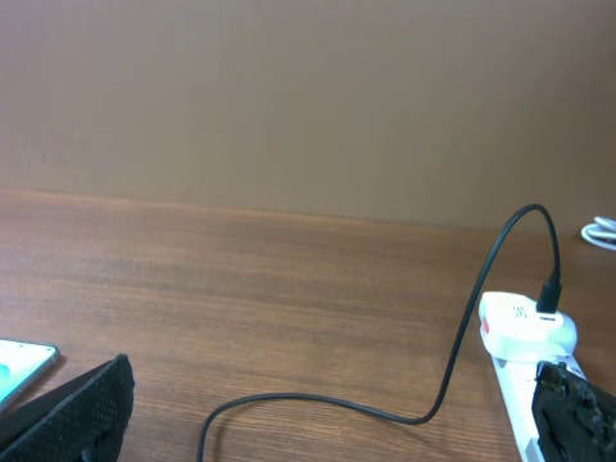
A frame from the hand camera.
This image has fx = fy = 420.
Say which is more distant from the camera: the spot at pixel (x=186, y=329) or the spot at pixel (x=238, y=108). -> The spot at pixel (x=238, y=108)
Say which is more distant from the camera: the spot at pixel (x=100, y=345) or the spot at pixel (x=214, y=212). -> The spot at pixel (x=214, y=212)
Say which is more distant from the camera: the spot at pixel (x=384, y=316) or the spot at pixel (x=610, y=113). -> The spot at pixel (x=610, y=113)
Tell me the distance between the camera and the spot at pixel (x=309, y=96). I need it in centimeters. -> About 57.7 centimeters
I need the actual distance from the spot at pixel (x=610, y=113) to the spot at pixel (x=214, y=212), not the on-screen one. I need it in centimeters. -> About 57.3 centimeters
